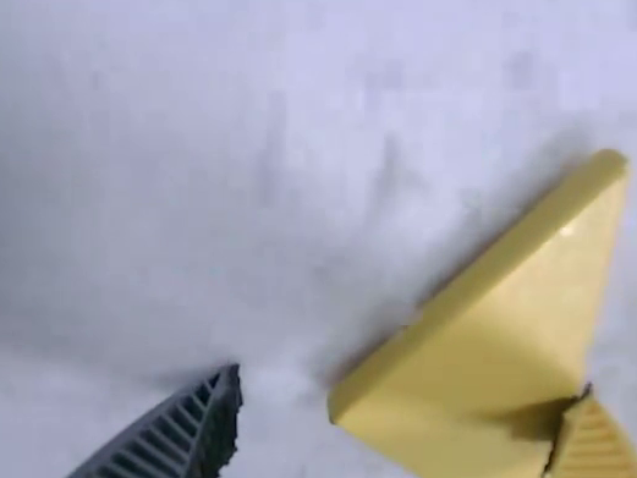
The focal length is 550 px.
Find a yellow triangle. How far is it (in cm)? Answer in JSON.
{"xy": [487, 347], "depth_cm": 10.5}
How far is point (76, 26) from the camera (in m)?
0.086
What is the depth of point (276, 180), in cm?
9.7
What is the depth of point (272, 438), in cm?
12.7
